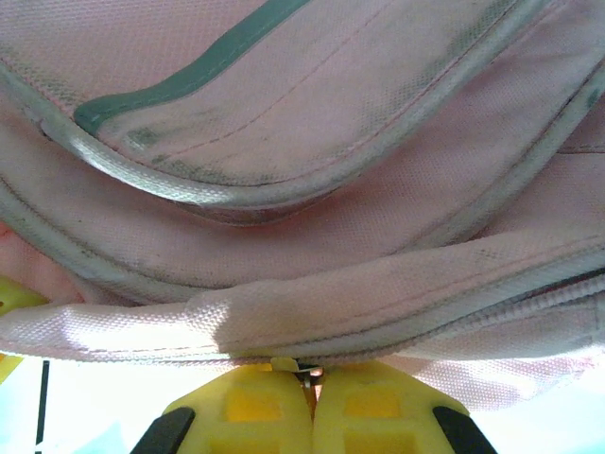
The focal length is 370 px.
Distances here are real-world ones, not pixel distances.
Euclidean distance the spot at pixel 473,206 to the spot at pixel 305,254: 4.4 cm.
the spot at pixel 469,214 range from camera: 9.3 cm.
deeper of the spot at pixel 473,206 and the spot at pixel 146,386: The spot at pixel 146,386.
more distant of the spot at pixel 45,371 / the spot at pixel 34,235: The spot at pixel 45,371.
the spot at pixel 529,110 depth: 10.0 cm.
